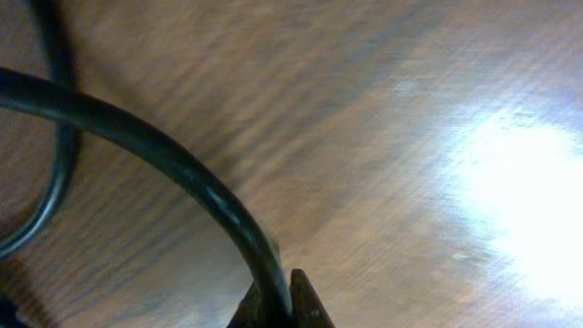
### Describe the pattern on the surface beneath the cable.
The surface has a streaky, wood-grain pattern running diagonally.

### Compare the depth of the table at x=446, y=108 and the point at x=67, y=321; which is closer to the camera?
table at x=446, y=108

### What depth does the camera see the point at x=573, y=289 at in cm? Just the number.
10.5

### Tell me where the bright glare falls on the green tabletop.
The glare is on the right side of the photo, but the surface is brown rather than green.

### Say the depth of the point at x=6, y=278. [cm] Just the number.
11.5

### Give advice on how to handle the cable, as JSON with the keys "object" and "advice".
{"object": "cable", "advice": "Grip it gently and avoid pulling hard or bending it sharply."}

